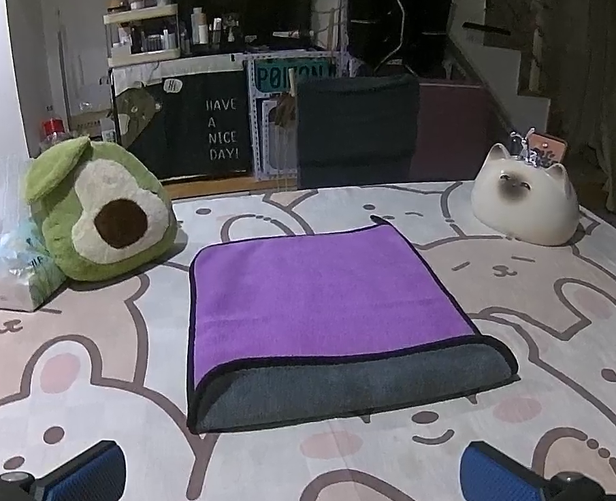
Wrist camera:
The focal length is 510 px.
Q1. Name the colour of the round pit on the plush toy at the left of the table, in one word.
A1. Brown

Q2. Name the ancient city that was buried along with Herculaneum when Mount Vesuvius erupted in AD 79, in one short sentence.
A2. The city was Pompeii.

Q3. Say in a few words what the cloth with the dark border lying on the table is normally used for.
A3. Wiping and drying surfaces

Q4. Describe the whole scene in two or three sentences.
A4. A table with a cartoon animal print cover holds a cloth spread out in the middle with its near edge folded over. A plush toy shaped like an avocado sits on the left, and a pale cat-shaped object sits on the right. Behind the table are a chair, a dark board with writing on it, and shelves holding bottles and other small items.

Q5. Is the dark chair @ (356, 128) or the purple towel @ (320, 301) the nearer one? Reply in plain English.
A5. The purple towel sits closer.

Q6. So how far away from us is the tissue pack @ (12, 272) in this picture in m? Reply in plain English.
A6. Roughly 0.526 meters.

